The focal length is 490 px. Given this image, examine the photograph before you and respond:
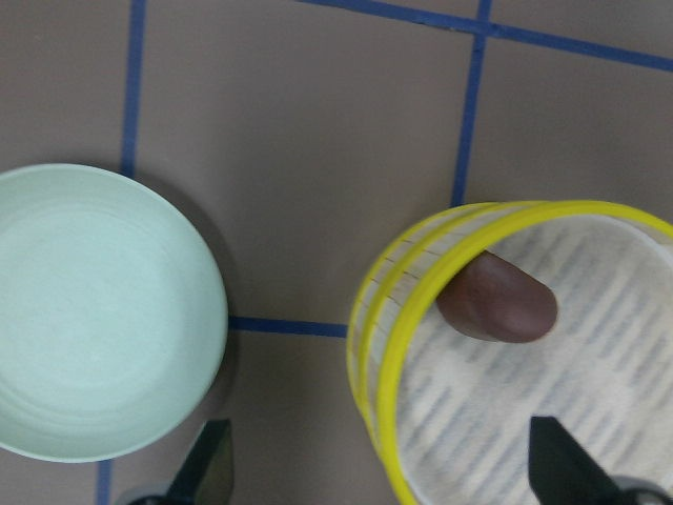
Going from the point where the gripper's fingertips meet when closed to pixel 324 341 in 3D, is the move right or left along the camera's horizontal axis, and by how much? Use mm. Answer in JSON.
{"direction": "left", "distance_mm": 25}

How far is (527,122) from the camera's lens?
0.378 meters

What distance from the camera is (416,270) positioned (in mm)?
275

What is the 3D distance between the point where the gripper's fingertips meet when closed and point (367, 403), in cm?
12.9

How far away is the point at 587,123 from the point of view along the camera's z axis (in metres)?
0.384

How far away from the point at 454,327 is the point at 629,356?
124mm

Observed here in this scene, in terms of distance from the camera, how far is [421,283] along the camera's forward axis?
25.6 cm

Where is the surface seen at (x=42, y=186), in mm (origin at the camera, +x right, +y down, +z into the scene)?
(-199, -43, 323)

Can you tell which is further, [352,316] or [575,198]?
[575,198]

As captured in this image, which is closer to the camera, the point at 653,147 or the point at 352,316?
the point at 352,316

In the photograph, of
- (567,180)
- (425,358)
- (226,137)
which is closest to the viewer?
(425,358)

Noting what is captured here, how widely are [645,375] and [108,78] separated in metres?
0.409

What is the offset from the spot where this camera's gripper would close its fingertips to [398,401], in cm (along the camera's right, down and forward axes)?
(2.2, 3.1, 12.9)

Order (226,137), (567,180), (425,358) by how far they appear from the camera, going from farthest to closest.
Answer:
1. (567,180)
2. (226,137)
3. (425,358)

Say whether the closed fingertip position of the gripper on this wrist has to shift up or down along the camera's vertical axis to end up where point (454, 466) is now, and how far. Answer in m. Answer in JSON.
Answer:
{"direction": "down", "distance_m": 0.075}

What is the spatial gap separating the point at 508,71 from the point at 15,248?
15.01 inches

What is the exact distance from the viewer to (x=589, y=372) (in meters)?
0.306

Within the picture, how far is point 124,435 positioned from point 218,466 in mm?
255

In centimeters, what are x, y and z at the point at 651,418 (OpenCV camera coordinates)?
(20.1, 10.8, 31.4)

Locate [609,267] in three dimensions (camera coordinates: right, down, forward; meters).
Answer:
(0.166, 0.010, 0.300)

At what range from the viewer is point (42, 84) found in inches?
13.06

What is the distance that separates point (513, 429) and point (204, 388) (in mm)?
207

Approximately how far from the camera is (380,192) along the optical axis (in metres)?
0.368

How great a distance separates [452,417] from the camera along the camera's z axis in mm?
298

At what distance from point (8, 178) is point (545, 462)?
1.113 feet

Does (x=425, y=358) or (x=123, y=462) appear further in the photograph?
(x=123, y=462)

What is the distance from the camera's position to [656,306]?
30.7cm
